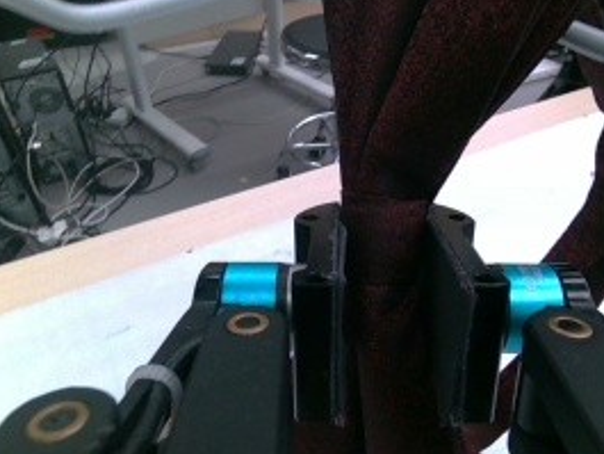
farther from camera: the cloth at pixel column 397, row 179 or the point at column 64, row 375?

point at column 64, row 375

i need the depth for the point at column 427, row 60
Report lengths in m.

0.080

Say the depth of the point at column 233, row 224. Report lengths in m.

0.383

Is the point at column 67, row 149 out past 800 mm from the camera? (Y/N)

Y.

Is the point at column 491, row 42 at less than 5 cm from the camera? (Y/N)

N.

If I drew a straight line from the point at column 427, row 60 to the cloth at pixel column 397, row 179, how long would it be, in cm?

2.1

